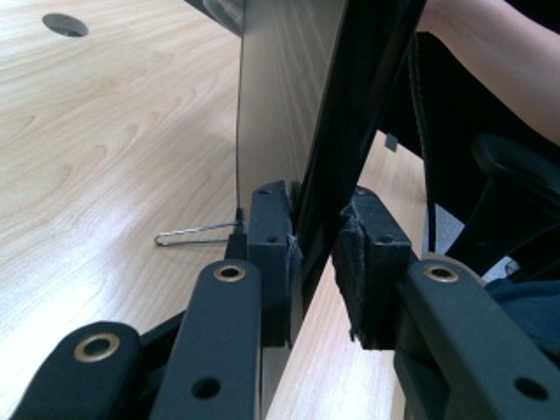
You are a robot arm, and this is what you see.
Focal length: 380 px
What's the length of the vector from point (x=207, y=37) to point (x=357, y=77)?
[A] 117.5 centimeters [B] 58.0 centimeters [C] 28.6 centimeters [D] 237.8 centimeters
B
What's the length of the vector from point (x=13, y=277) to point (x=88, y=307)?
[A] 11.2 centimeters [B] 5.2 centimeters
B
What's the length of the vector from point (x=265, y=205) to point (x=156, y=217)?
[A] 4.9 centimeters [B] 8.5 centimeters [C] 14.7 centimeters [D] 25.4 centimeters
D
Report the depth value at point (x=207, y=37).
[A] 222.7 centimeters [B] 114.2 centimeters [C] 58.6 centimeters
C
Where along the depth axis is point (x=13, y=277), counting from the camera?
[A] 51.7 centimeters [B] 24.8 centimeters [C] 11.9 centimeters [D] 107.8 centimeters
B
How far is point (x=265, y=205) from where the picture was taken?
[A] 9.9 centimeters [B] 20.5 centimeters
A
